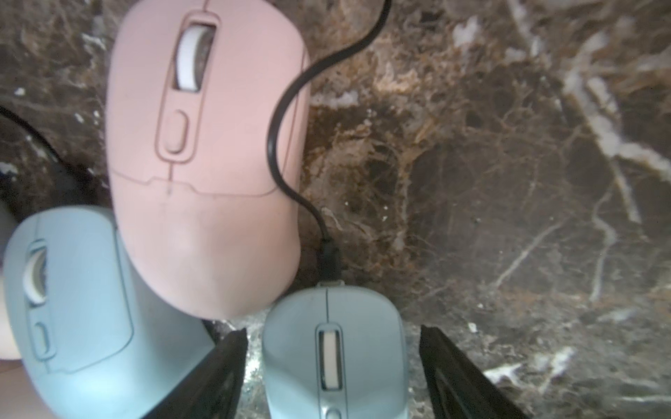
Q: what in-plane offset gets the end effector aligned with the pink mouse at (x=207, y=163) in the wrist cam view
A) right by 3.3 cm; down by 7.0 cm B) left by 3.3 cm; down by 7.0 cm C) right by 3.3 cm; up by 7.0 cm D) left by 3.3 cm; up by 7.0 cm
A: D
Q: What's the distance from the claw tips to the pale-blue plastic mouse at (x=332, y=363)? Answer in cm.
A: 1.1 cm.
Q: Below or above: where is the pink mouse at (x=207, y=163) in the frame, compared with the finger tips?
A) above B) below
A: A
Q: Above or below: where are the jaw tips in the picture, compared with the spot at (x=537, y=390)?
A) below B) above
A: B
